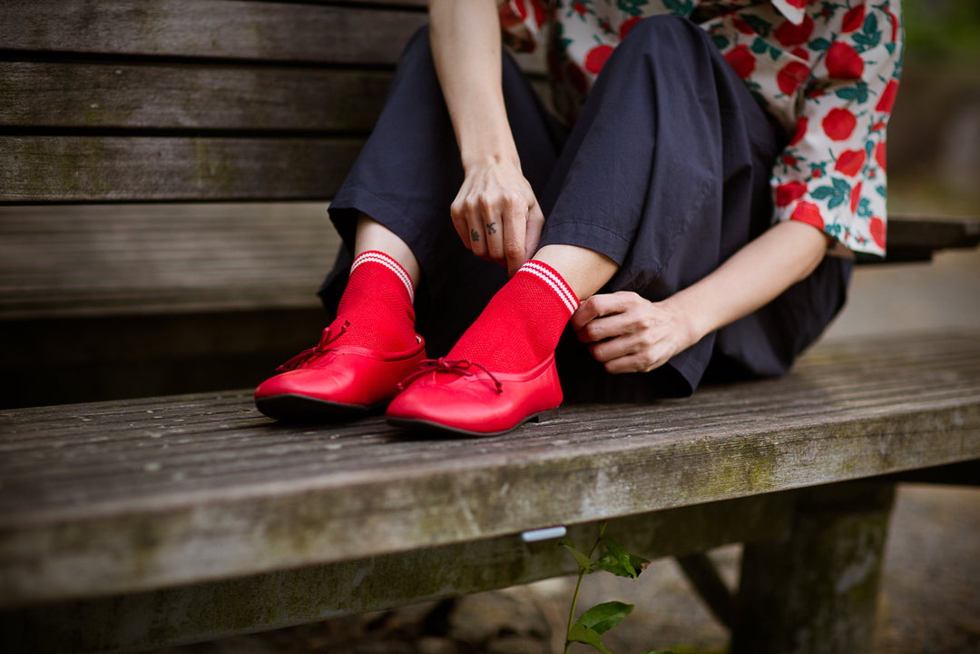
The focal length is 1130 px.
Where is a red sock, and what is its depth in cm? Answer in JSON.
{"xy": [519, 322], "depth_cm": 127.4}
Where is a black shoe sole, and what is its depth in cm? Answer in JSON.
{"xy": [455, 431], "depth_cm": 117.2}
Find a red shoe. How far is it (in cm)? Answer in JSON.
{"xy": [474, 398], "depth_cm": 119.9}
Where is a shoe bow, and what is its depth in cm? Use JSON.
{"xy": [449, 368], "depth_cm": 123.0}
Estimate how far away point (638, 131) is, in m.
1.36
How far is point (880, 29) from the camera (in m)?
1.51
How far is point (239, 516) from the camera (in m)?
0.99
